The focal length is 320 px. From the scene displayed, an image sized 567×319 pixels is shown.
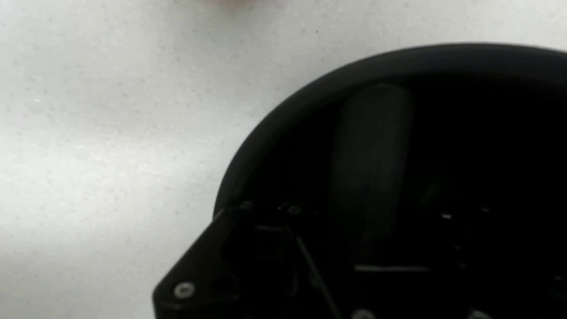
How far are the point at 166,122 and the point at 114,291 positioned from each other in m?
0.17

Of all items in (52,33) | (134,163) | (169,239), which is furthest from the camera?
(169,239)

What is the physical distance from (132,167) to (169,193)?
1.39 inches

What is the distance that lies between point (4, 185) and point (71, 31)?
13.6 centimetres

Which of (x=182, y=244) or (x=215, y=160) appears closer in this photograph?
(x=215, y=160)

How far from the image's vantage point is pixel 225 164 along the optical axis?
262mm

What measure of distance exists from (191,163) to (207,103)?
0.05m

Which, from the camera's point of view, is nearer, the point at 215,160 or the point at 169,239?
the point at 215,160

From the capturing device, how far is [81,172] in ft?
0.84

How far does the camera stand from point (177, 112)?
24.4cm

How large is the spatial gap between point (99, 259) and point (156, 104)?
152mm

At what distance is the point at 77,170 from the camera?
0.836 feet

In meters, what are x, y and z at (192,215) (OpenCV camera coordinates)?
(-0.079, 0.046, 0.277)

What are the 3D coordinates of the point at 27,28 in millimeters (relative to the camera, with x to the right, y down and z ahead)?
(-171, -88, 216)

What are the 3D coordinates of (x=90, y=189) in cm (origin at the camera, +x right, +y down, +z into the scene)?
(-15.6, 2.3, 26.2)

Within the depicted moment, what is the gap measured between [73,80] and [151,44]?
2.47 inches

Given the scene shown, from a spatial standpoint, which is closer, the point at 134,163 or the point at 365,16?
the point at 365,16

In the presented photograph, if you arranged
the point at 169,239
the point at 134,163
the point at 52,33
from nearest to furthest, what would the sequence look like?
the point at 52,33, the point at 134,163, the point at 169,239

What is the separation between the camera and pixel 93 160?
253 mm

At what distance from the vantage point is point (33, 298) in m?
0.30

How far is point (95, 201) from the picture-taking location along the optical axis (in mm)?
266

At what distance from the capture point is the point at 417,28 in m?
0.23

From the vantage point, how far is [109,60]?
227 mm
